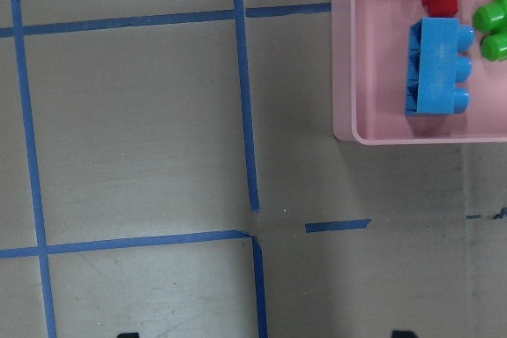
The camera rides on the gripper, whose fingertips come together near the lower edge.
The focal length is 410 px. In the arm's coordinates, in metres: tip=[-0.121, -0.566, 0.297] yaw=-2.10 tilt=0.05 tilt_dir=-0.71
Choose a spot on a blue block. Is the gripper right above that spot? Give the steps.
Blue block: at (438, 38)
Going straight down, the gripper lands at: (245, 224)
Offset right in the image: about 0.199 m
Offset up in the image: about 0.194 m
Image right, in the arm's axes = (cos(yaw), sin(yaw)) = (cos(-2.10), sin(-2.10)) = (-0.505, -0.863)
Image up, in the arm's axes = (-sin(yaw), cos(yaw)) = (0.863, -0.505)
Move = offset right * image right + offset up * image up = 0.199 * (-0.505, -0.863) + 0.194 * (0.863, -0.505) = (0.067, -0.270) m
Goal = tip + move = (-0.121, -0.566) + (0.067, -0.270) = (-0.054, -0.836) m
Distance to move = sqrt(0.067^2 + (-0.270)^2) = 0.278 m
Lined up (within 0.02 m)? 0.278 >= 0.02, so no
